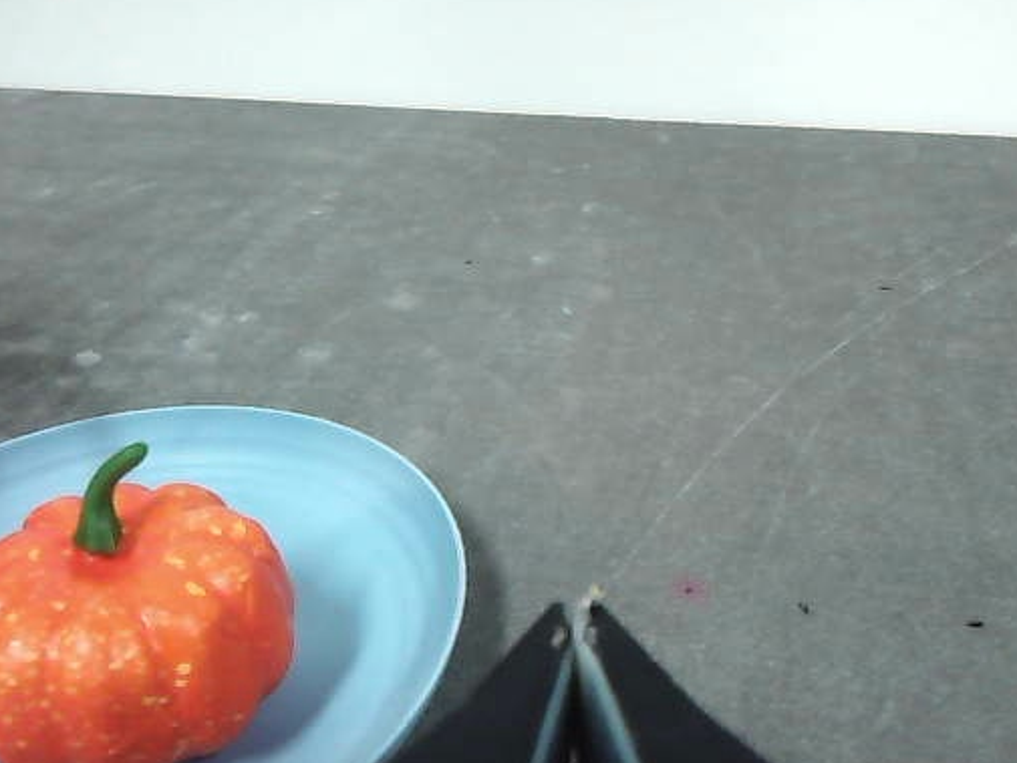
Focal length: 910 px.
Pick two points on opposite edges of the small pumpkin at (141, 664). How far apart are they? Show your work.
Actual size ~ 7.8 cm
Edge pixels: (36, 510), (203, 754)
Size in the image = sqrt((203 - 36)**2 + (754 - 510)**2) = 296 px
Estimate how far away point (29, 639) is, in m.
0.21
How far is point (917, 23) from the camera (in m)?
0.67
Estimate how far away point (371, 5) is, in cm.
71.8
